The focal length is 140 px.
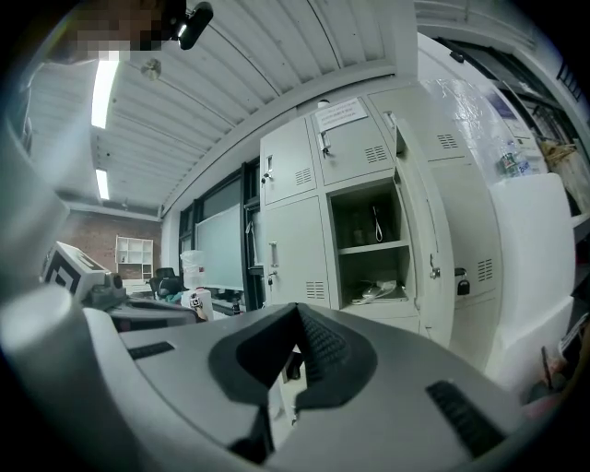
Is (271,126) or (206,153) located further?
(206,153)

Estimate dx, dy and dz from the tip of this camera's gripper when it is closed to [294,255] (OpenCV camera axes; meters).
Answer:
(-0.003, 0.024, 0.432)

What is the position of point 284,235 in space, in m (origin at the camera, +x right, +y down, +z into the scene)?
(-0.052, -0.003, 0.571)

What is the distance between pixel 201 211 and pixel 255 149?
2.016m

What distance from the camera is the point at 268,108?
1.311 meters

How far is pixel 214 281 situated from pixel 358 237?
7.833ft

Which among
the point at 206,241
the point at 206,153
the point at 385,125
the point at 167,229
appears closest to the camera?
the point at 385,125

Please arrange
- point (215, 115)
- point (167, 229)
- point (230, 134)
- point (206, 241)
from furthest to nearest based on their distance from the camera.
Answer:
point (167, 229) → point (206, 241) → point (230, 134) → point (215, 115)

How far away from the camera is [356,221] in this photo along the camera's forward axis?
2.514 feet

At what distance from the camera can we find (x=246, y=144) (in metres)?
1.589

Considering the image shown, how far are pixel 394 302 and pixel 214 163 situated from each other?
2.623 metres

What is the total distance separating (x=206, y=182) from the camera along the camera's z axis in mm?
2299

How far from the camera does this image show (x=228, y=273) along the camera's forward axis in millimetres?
1946

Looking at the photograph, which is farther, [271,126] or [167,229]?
[167,229]

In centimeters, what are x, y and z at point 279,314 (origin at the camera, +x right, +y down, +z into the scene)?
(-1.2, 5.4, 8.9)

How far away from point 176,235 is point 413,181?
4.542 meters

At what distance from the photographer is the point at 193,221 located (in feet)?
8.859

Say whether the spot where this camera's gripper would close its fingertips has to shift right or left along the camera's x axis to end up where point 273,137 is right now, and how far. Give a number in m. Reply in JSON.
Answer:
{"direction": "left", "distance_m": 0.124}

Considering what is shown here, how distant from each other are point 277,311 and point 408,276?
58.1 centimetres

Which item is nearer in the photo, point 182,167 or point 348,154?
point 348,154

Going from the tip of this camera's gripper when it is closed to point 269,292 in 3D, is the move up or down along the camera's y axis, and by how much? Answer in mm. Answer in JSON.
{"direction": "down", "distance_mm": 195}

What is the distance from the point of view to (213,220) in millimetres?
2322

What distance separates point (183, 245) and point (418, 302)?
14.241 feet

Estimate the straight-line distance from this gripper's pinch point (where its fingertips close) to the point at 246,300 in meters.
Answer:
1.793

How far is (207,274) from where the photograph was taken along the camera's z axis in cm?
227.4

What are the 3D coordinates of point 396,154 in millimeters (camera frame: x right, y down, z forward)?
(242, -199, 268)

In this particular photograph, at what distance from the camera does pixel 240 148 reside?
1.649m
